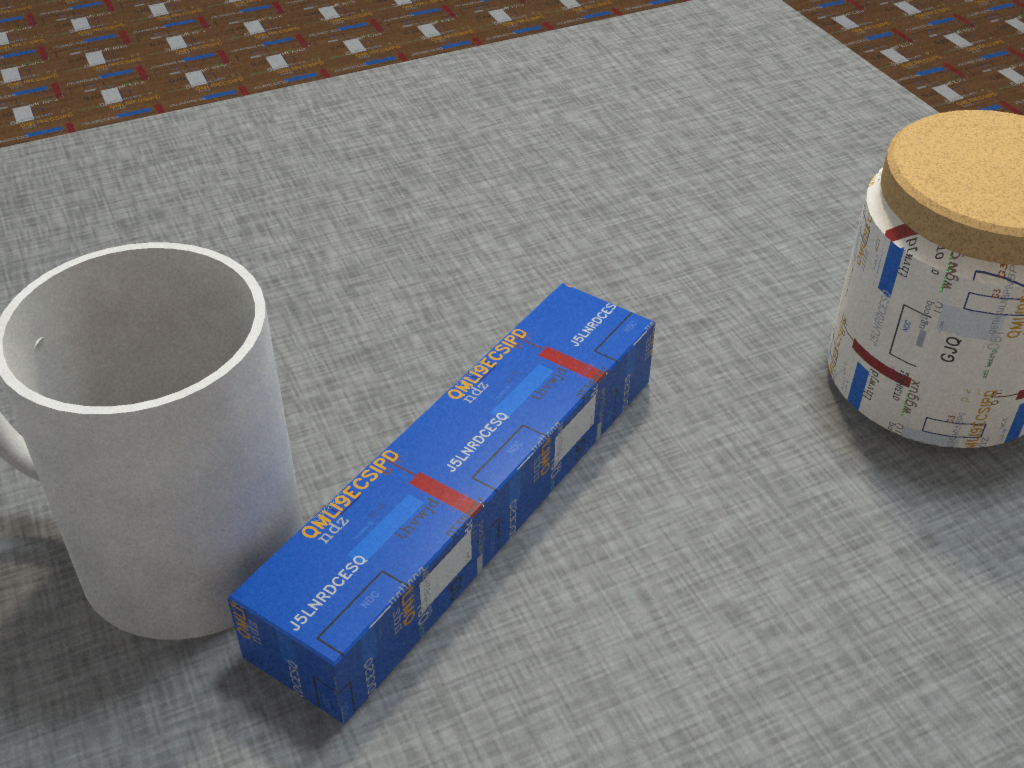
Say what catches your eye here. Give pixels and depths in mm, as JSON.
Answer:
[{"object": "box", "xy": [440, 502], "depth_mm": 398}]

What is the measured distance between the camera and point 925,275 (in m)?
0.415

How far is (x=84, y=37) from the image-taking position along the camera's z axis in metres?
2.348

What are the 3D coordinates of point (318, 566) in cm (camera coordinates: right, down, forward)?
(-6.1, 5.8, 37.8)

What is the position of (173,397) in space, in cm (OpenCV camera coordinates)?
(-9.4, 0.4, 33.1)

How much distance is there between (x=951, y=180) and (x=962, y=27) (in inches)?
87.39

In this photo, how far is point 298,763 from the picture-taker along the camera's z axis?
365 mm

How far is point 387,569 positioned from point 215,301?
0.104 metres

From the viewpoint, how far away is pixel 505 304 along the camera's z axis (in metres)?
0.527

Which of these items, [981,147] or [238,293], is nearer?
[238,293]

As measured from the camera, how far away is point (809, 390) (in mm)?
488

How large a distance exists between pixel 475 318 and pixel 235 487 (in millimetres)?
180

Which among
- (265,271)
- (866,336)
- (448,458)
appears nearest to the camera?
(448,458)

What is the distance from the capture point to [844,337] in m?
0.468

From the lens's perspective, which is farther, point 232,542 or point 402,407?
point 402,407

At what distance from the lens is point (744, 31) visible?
0.719 meters

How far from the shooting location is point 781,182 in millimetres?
600

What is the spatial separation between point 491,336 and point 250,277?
0.523ft
